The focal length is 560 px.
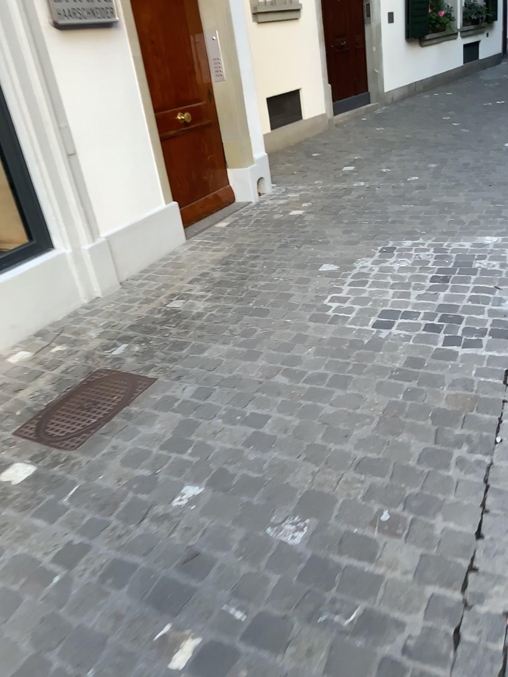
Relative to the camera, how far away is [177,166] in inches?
174

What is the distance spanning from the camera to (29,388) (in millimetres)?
2596

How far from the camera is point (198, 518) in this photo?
1.73 m

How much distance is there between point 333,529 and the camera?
1.62 m

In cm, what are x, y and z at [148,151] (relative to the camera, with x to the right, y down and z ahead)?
(-72, -123, 386)

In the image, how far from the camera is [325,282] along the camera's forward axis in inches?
125

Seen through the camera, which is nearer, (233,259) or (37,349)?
(37,349)

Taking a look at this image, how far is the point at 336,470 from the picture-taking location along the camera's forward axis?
6.02 feet

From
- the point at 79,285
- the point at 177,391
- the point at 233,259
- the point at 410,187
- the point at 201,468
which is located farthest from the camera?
the point at 410,187

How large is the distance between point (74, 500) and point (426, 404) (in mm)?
1280

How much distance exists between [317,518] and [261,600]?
0.31m

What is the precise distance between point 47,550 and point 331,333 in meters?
1.51

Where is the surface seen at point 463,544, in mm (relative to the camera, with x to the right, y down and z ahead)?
(562, 571, 1509)

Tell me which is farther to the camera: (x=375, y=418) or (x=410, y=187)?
(x=410, y=187)

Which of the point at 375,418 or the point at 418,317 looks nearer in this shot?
the point at 375,418

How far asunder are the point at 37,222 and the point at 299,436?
2083 millimetres

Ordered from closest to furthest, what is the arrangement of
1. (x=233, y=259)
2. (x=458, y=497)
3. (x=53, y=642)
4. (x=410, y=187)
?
(x=53, y=642) → (x=458, y=497) → (x=233, y=259) → (x=410, y=187)

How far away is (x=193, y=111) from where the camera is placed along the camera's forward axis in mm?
4512

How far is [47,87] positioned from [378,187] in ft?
9.08

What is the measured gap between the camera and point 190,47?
4.35 metres

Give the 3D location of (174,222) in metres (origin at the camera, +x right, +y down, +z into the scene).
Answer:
(-0.57, -0.79, 4.12)

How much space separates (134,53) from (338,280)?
201cm

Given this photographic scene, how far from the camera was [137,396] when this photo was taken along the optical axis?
2.42 meters
